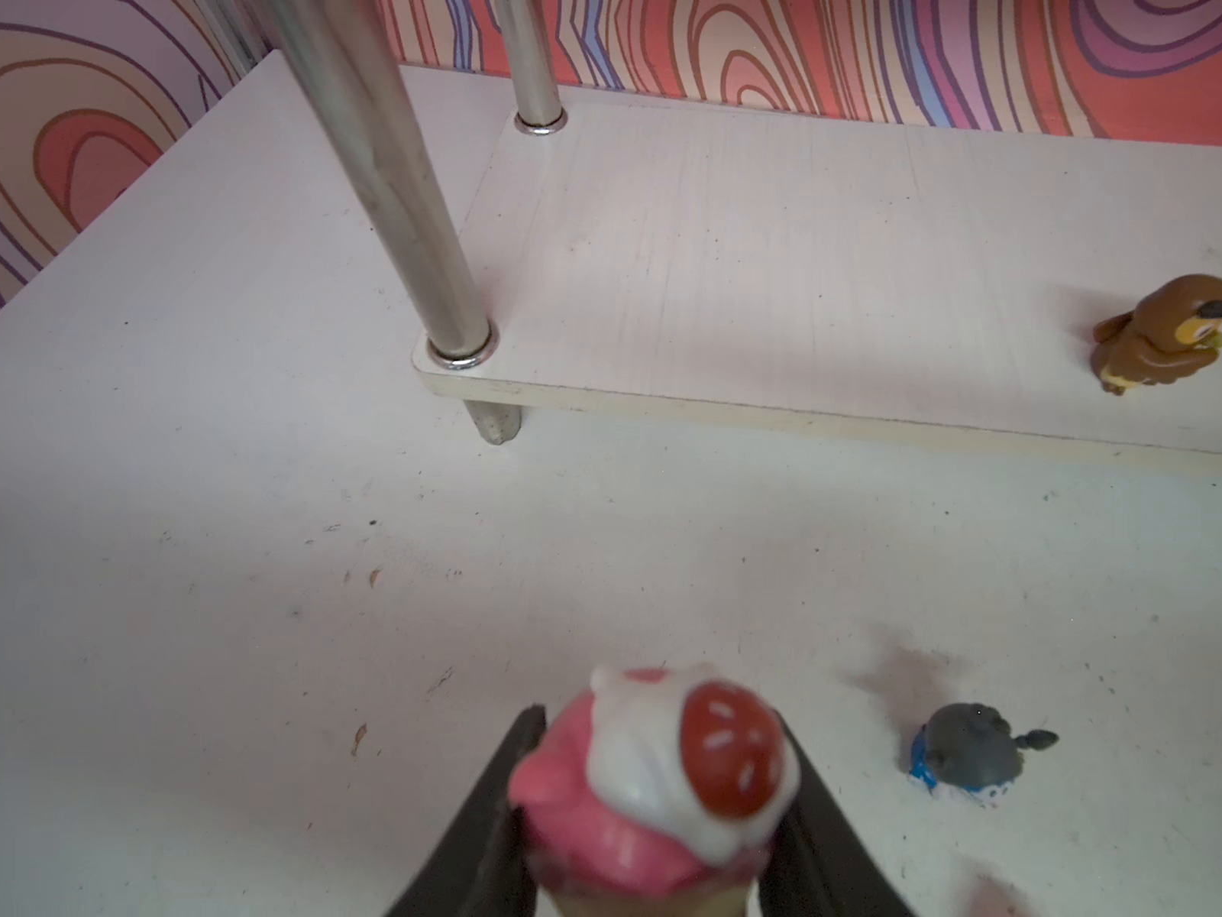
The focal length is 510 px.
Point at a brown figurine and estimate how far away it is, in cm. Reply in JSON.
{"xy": [1162, 332], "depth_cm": 18.7}
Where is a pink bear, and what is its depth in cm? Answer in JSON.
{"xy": [645, 785], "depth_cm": 5.7}
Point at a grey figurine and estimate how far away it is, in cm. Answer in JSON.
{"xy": [971, 754], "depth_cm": 17.4}
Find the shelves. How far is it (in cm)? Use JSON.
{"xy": [779, 262], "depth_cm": 24.7}
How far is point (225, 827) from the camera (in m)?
0.196
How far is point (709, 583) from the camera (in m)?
0.241
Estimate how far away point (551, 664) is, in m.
0.224
